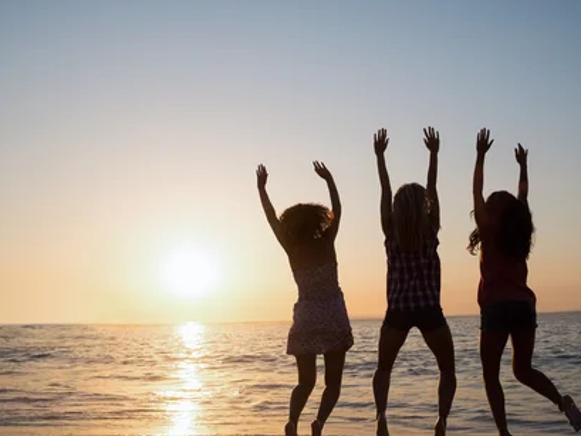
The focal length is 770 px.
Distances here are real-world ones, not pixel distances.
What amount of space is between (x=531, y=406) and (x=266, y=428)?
5.16 meters

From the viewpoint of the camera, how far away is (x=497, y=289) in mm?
6406

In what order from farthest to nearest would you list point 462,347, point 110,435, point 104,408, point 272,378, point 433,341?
point 462,347
point 272,378
point 104,408
point 110,435
point 433,341

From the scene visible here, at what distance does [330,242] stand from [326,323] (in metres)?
0.71

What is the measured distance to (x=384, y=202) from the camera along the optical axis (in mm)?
6546

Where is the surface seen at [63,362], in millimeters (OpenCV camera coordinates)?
(-9849, 6295, 33751)

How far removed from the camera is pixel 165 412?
50.7 ft

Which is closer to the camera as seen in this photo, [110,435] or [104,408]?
[110,435]

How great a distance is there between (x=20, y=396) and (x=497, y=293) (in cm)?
1543

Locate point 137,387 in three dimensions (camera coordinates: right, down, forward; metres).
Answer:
(-4.27, 4.72, 21.59)

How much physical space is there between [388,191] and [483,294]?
1198 mm

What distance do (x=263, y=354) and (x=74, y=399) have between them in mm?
21743

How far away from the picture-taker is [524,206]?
6567mm

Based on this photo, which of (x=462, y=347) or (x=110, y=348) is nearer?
(x=462, y=347)

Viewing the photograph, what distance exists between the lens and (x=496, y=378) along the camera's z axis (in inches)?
255

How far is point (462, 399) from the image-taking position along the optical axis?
15800mm

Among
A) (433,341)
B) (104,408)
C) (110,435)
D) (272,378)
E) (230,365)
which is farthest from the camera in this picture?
(230,365)

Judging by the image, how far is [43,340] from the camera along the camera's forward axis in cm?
6756

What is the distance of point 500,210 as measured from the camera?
21.4ft

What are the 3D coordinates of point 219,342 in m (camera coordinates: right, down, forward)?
(-5.89, 10.39, 64.14)

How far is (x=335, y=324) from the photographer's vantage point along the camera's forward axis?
6618 millimetres

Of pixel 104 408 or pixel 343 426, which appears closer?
pixel 343 426

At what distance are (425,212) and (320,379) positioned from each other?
58.6 ft
